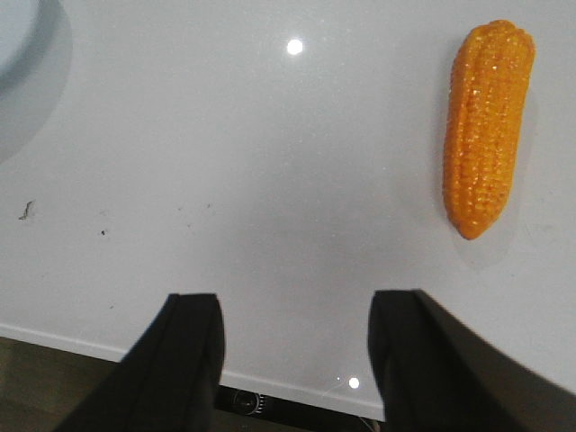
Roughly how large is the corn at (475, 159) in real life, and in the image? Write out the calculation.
True span ≈ 13.4 cm
Opposite edges: (462, 236), (500, 20)
Span in pixels = sqrt((500 - 462)^2 + (236 - 20)^2) = 219 px
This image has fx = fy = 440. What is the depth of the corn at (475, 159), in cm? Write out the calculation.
Distance from the camera = focal length * true span / span in pixels = 440 * 13.4 / 219 = 26.9 cm
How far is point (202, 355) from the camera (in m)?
0.09
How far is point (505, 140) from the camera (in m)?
0.26
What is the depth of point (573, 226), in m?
0.28
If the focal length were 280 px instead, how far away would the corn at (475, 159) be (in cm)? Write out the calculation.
Distance from the camera = focal length * true span / span in pixels = 280 * 13.4 / 219 = 17.1 cm
